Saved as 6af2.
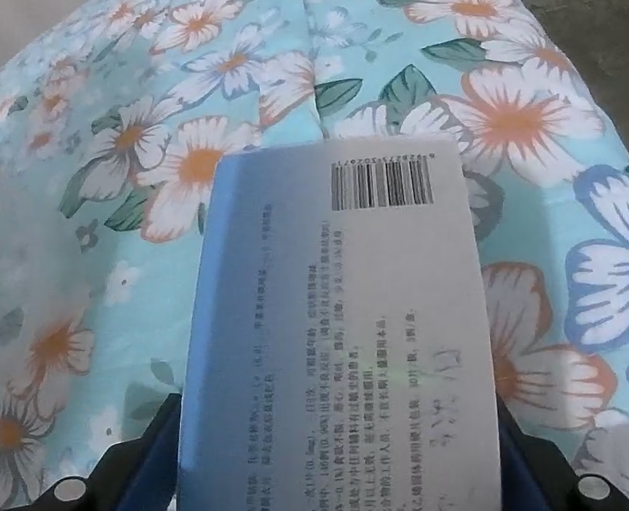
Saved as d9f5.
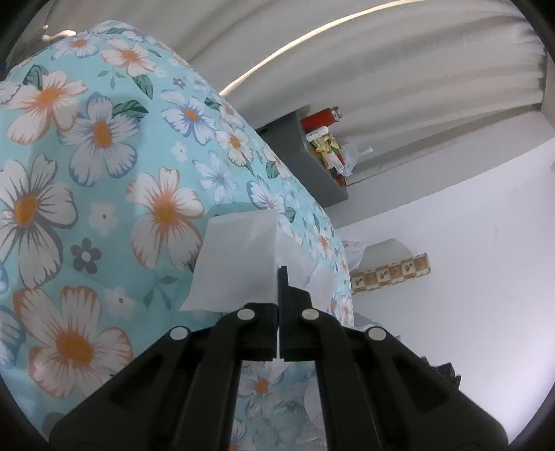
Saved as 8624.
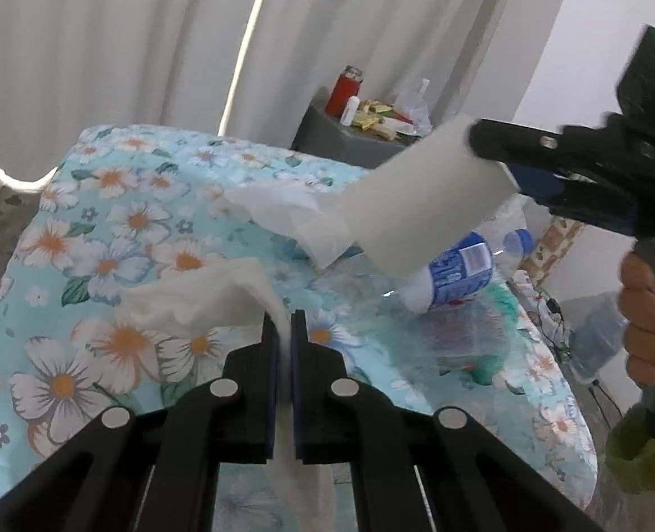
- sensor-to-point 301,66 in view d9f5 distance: 678 mm
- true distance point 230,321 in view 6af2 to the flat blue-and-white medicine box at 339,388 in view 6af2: 31 mm
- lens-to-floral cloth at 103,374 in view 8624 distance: 171 mm
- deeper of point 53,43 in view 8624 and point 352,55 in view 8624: point 352,55 in view 8624
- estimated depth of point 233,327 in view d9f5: 71 mm
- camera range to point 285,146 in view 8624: 1190 mm
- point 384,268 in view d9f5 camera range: 1424 mm
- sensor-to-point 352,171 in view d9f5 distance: 1418 mm
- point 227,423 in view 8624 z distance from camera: 71 mm
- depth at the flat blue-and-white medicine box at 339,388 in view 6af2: 92 mm
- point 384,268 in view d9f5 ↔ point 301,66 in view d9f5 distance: 1402 mm
